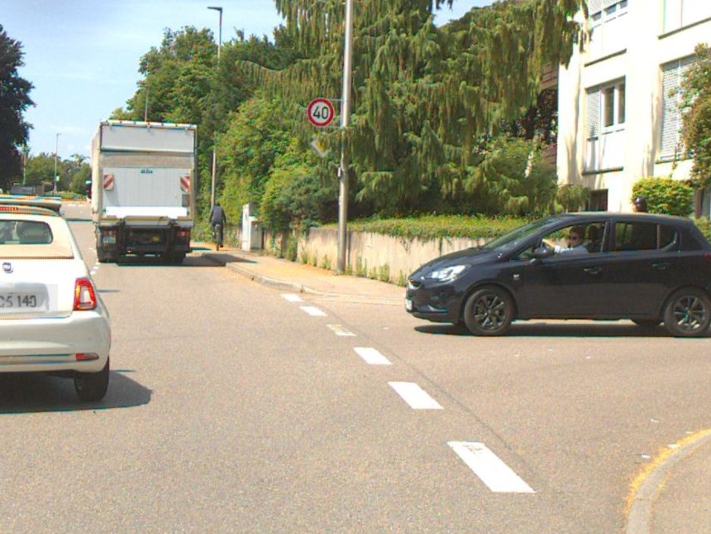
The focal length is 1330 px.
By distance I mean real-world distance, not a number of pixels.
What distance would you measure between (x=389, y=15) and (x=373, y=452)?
79.0ft

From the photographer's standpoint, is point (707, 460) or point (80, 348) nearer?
point (707, 460)

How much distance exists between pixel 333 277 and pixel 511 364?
44.0ft

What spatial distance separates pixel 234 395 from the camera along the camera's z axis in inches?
428

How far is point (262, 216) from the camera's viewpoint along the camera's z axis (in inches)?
1533

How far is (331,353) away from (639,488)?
680 centimetres

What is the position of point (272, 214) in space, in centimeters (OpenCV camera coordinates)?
(-253, -152, 4030)

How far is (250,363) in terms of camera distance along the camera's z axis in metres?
13.1

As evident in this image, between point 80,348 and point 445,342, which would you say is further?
point 445,342

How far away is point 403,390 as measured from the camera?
37.2ft

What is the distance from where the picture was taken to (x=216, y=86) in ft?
175

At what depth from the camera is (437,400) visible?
10.9 metres

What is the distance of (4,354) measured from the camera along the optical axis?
9534 mm

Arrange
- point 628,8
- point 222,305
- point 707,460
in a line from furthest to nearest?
1. point 628,8
2. point 222,305
3. point 707,460

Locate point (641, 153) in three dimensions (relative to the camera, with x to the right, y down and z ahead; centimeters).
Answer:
(672, -255, 3174)

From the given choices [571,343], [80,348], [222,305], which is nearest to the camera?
[80,348]

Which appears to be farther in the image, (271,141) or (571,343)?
(271,141)

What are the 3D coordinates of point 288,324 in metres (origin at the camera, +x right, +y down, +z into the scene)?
(-0.90, 0.72, 17.81)

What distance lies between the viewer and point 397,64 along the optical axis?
31408 mm

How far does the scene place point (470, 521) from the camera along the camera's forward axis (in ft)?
22.2

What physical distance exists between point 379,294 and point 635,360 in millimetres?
9041

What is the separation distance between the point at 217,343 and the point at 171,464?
712 cm

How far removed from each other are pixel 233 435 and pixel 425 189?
827 inches
